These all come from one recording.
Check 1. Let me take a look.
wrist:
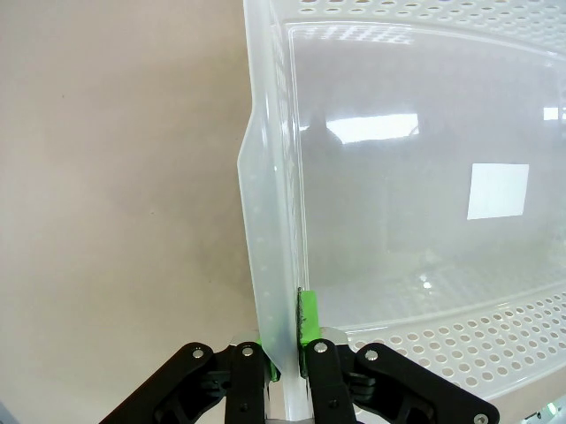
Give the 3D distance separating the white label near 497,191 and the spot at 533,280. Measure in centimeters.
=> 9 centimetres
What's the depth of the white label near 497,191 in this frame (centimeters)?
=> 17 centimetres
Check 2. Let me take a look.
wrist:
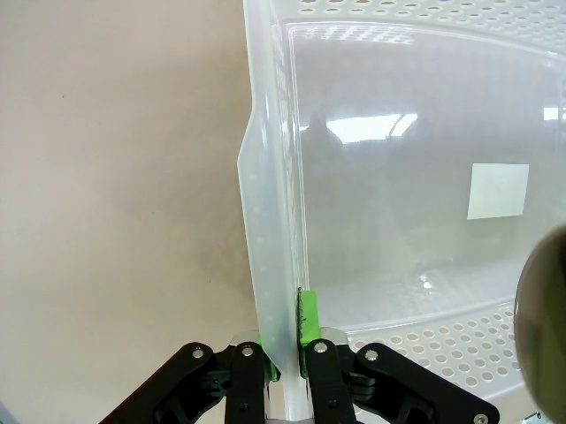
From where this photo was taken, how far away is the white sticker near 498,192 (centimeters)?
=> 16 centimetres
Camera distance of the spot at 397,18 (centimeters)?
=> 13 centimetres
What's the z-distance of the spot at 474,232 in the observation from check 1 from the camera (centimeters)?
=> 17 centimetres
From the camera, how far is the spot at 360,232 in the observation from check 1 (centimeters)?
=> 17 centimetres
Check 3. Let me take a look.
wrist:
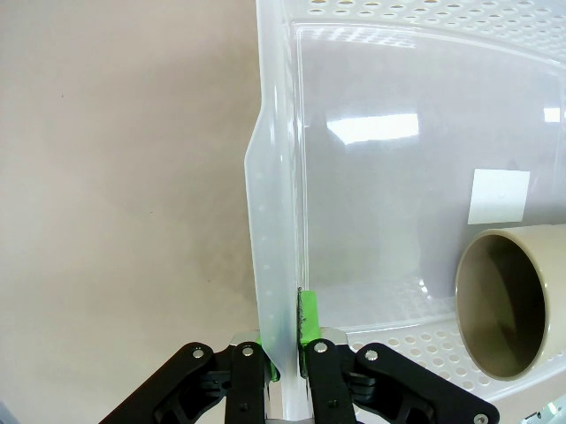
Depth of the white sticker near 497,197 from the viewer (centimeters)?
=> 16 centimetres
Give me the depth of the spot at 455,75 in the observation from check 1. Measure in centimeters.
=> 14 centimetres
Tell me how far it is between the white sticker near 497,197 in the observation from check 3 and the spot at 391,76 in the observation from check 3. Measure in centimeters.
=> 10 centimetres
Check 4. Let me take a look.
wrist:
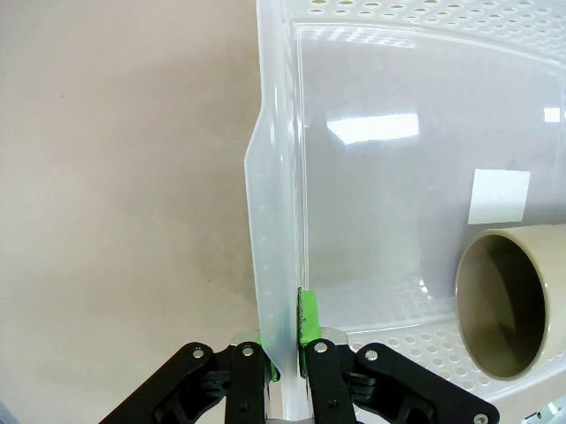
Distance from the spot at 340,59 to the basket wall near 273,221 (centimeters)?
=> 9 centimetres
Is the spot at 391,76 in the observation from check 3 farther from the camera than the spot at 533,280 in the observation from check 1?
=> no
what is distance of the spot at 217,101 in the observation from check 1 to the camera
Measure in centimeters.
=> 15 centimetres
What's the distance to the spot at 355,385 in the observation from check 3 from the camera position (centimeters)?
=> 9 centimetres
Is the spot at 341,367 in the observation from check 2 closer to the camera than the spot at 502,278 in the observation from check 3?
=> yes
